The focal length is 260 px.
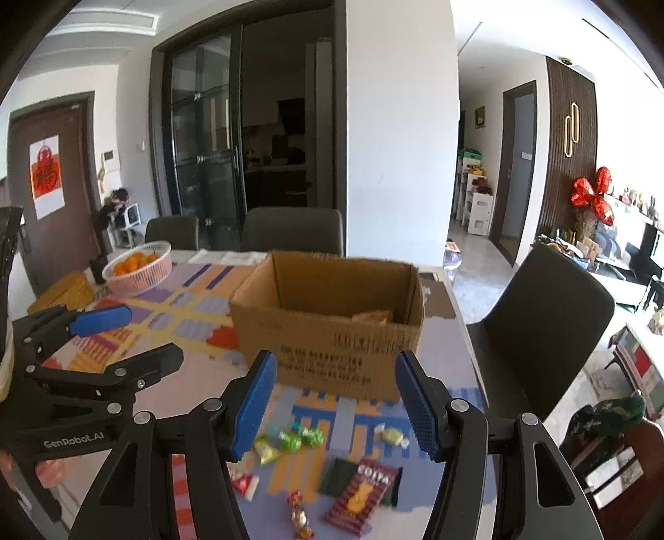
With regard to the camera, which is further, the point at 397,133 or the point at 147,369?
the point at 397,133

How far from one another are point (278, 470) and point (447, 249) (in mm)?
2073

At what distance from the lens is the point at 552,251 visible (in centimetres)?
54.3

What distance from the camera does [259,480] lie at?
0.229 metres

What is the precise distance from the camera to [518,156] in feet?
7.911

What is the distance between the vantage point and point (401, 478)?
0.766 ft

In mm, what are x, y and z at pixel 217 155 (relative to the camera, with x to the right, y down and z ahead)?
(-840, -922, 1506)

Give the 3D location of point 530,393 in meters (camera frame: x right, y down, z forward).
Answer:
(0.544, 0.299, 0.512)

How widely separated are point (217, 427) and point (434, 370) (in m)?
0.382

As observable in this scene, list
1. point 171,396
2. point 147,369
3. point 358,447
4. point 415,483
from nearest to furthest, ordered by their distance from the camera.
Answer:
point 147,369
point 415,483
point 358,447
point 171,396

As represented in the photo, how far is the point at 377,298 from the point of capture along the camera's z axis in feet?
1.345

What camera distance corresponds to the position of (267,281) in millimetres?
405

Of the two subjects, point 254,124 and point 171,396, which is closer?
point 171,396

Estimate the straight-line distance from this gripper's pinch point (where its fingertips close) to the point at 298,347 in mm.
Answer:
183

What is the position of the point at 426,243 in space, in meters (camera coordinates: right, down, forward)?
(0.539, -0.254, 1.434)

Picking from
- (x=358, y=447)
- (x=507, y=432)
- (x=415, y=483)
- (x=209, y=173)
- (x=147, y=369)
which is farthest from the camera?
(x=209, y=173)

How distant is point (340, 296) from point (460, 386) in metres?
0.248

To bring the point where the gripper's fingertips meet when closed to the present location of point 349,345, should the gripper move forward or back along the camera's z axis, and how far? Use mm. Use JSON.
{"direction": "forward", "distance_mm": 151}

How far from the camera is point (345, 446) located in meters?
0.278

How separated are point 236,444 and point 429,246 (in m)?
1.525

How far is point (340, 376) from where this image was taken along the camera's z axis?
31.7 centimetres

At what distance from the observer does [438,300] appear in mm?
558

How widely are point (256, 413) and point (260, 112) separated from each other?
159.34 inches

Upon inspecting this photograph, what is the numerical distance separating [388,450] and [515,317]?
24.29 inches

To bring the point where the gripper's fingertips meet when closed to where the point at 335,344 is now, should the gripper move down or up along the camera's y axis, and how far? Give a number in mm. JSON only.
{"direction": "down", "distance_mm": 29}

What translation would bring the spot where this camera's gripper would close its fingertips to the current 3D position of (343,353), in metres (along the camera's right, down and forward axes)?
(0.008, 0.041, 0.160)

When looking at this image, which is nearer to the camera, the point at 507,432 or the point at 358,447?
the point at 507,432
